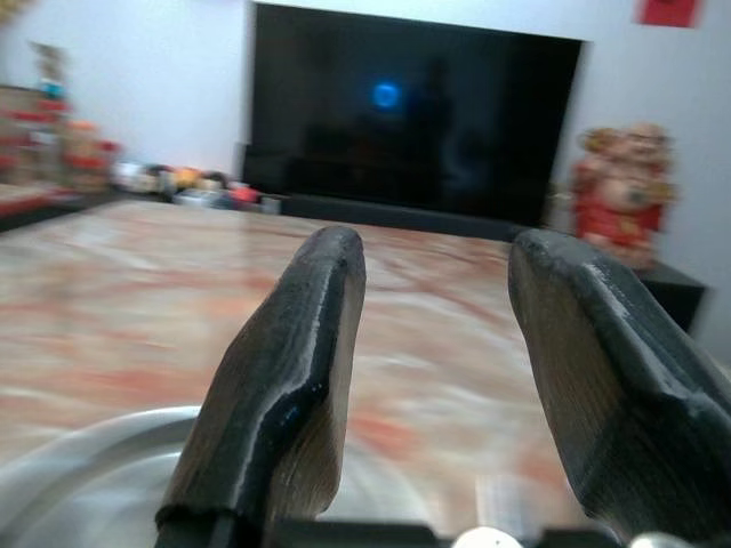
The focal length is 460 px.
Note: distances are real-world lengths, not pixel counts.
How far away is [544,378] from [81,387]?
331 millimetres

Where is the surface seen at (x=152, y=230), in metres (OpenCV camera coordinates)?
(-0.357, -0.066, 0.774)

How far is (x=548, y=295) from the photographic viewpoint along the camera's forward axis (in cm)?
7.9

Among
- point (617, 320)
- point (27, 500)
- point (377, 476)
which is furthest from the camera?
point (377, 476)

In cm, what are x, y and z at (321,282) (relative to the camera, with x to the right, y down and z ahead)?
(-0.7, 0.2, 7.1)

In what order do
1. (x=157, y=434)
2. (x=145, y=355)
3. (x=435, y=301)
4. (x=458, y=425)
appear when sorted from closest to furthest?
(x=157, y=434) → (x=458, y=425) → (x=145, y=355) → (x=435, y=301)

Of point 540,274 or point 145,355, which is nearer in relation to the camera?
point 540,274

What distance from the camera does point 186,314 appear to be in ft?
1.444

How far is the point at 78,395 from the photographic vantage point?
307 millimetres

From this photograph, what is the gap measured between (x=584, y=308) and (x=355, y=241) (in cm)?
4.3

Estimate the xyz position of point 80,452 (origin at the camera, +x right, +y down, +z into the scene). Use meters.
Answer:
(-0.127, 0.082, 0.205)

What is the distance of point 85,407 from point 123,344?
89 mm

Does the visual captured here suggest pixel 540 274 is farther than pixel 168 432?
No

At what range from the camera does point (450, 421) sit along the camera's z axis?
31.5 centimetres

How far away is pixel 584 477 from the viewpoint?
0.068 meters

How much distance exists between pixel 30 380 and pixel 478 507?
0.305 m

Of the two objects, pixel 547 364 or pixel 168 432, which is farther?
pixel 168 432

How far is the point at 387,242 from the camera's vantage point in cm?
79.6

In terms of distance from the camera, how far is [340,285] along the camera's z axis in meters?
0.072

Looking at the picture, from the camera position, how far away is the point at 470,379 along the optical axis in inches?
14.61

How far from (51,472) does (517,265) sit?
0.688 feet

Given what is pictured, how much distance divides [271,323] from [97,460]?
191 millimetres

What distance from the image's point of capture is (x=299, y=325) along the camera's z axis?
2.49 inches
